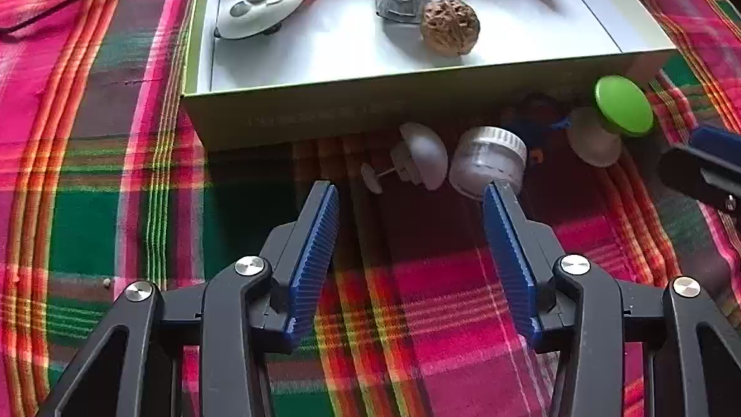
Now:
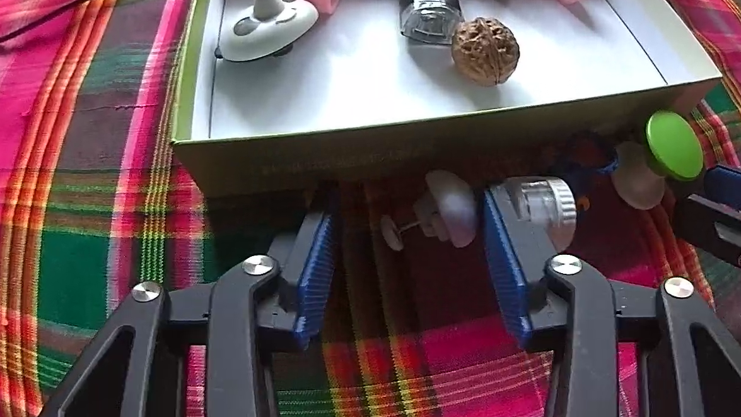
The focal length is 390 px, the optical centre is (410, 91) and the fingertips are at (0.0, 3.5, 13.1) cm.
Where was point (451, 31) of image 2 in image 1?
[420, 11]
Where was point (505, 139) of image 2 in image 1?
[467, 98]
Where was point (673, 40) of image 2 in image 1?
[631, 17]
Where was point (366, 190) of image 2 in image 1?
[345, 143]
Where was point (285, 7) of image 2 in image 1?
out of view
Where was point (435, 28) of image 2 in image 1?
[407, 9]
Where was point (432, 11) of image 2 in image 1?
out of view
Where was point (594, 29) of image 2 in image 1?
[555, 9]
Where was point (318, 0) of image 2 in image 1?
out of view
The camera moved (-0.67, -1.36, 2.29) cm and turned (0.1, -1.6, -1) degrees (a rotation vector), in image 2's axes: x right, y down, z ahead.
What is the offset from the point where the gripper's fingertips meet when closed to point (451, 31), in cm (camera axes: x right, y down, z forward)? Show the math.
Match in image 1: (420, 11)
Lens distortion: small
Without the rotation = (420, 11) rotated by (-0.1, 1.6, 1) degrees = (432, 12)
Shift in x = 432 - 451 = -19 px
Pixels from centre = 432 - 410 = 22 px
Depth = (focal length * move right - pixels from centre * move ahead) / shift = (390 * (-0.67) - 22 * 2.29) / (-19) = (-261.3 - 50.38) / (-19) = -311.68 / (-19) = 16.4 cm
Right of the camera = (x - centre x) * depth / focal length = (451 - 410) * 16.4 / 390 = 1.7 cm
Down from the camera = (y - centre y) * depth / focal length = (31 - 91) * 16.4 / 390 = -2.5 cm
From the fingertips = (right, down, depth) - fingertips = (1.7, -2.5, 16.4) - (0.0, 3.5, 13.1) = (1.7, -6.0, 3.3) cm
Is that point where the fingertips would close? no
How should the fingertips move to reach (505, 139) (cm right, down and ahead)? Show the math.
Match in image 1: (467, 98)
Lens distortion: small
Without the rotation = (467, 98) rotated by (-0.1, 1.6, 1) degrees = (478, 100)
Shift in y = 100 - 139 = -39 px
Pixels from centre = 100 - 91 = 9 px
Depth = (focal length * move down - pixels from centre * move ahead) / shift = (390 * (-1.36) - 9 * 2.29) / (-39) = (-530.4 - 20.61) / (-39) = -551.01 / (-39) = 14.1 cm
Right of the camera = (x - centre x) * depth / focal length = (505 - 410) * 14.1 / 390 = 3.4 cm
Down from the camera = (y - centre y) * depth / focal length = (139 - 91) * 14.1 / 390 = 1.7 cm
From the fingertips = (right, down, depth) - fingertips = (3.4, 1.7, 14.1) - (0.0, 3.5, 13.1) = (3.4, -1.8, 1.0) cm
Is that point where the fingertips would close? maybe
